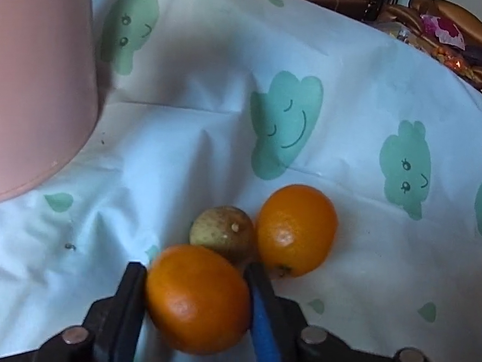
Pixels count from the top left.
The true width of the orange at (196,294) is 3.3 centimetres.
